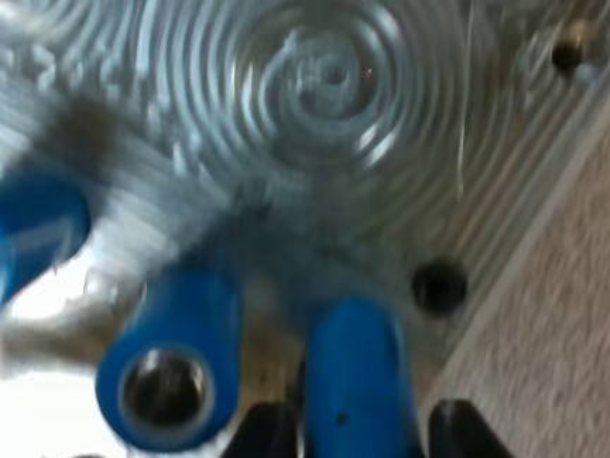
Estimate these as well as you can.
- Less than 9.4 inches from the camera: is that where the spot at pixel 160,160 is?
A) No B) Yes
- B
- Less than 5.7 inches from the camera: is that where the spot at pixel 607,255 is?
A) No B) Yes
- A
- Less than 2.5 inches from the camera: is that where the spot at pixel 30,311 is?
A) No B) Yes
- A
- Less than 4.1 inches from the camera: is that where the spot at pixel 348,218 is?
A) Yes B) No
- B
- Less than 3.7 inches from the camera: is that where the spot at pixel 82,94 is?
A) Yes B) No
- B
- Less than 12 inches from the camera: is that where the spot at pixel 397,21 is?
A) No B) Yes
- B
